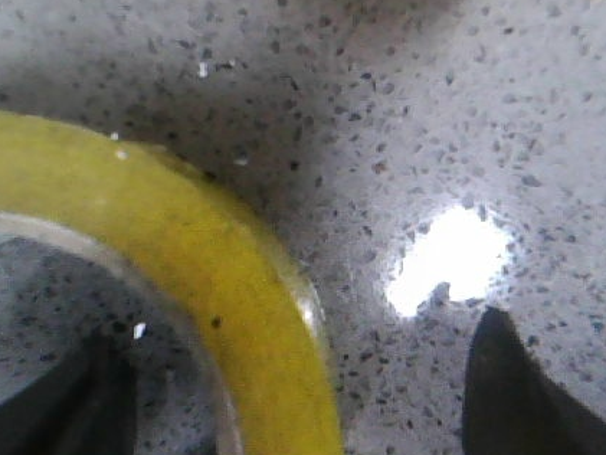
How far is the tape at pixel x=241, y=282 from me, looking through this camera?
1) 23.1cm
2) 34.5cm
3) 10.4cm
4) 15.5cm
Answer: 3) 10.4cm
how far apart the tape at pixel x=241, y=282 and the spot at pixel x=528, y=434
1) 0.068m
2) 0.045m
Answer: 2) 0.045m
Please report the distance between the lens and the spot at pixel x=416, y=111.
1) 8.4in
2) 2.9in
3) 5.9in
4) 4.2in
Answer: 3) 5.9in
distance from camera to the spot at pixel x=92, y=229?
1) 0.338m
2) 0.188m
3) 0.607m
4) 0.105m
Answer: 4) 0.105m
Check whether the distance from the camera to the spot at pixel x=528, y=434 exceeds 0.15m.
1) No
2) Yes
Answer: 1) No
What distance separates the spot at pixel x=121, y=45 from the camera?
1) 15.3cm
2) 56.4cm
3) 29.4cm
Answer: 1) 15.3cm
